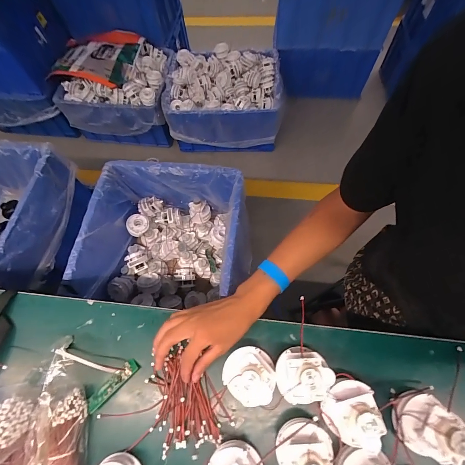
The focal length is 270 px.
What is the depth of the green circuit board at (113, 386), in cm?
38.9
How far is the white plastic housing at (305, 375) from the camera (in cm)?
34.4
